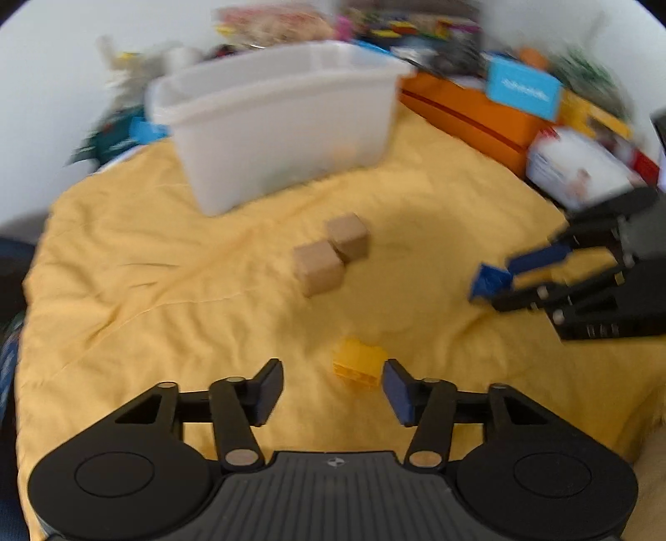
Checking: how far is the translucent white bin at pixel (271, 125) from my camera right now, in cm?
about 25.6cm
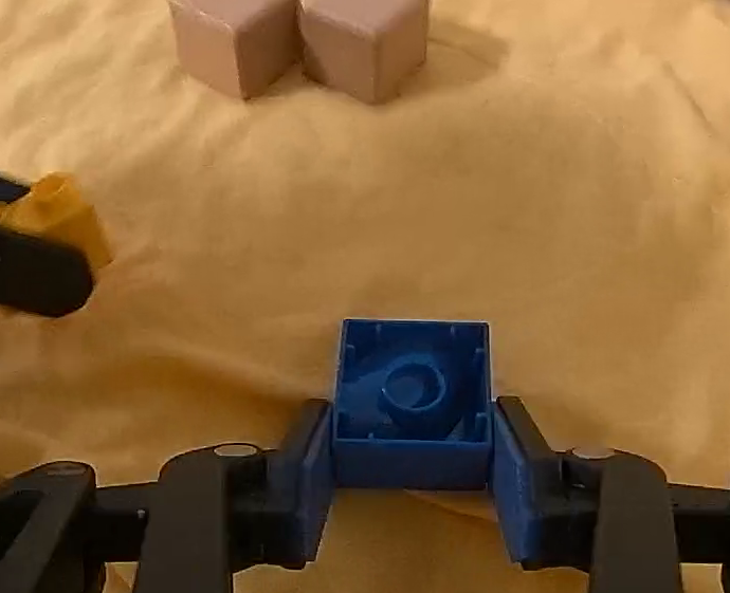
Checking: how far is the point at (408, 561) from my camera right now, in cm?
about 15.0cm
